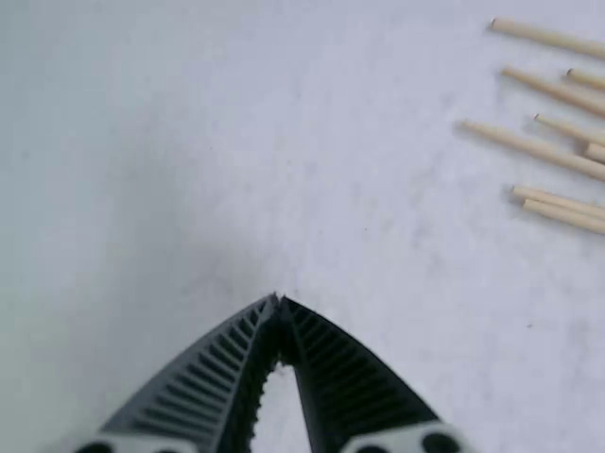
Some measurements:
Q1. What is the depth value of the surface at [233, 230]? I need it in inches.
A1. 7.1 inches.

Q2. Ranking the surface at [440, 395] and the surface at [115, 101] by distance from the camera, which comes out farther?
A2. The surface at [115, 101].

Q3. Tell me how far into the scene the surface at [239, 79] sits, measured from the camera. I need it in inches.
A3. 7.7 inches.

